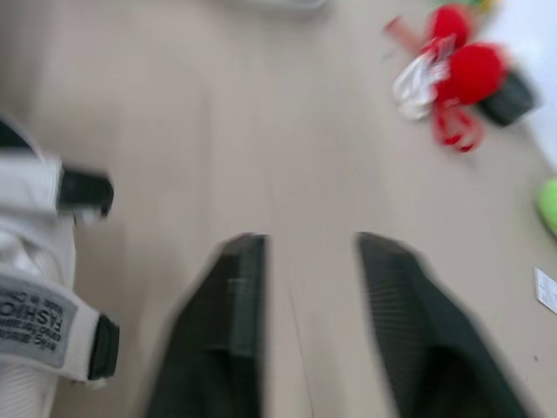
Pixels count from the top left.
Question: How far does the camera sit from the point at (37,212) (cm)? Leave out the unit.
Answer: 10.3

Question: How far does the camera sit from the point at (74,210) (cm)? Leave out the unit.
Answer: 10.8

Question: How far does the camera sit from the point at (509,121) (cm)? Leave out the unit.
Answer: 44.3

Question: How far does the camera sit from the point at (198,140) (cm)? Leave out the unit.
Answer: 22.4

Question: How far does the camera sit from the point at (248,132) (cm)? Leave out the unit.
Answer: 24.6

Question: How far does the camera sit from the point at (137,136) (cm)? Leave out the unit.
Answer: 20.5

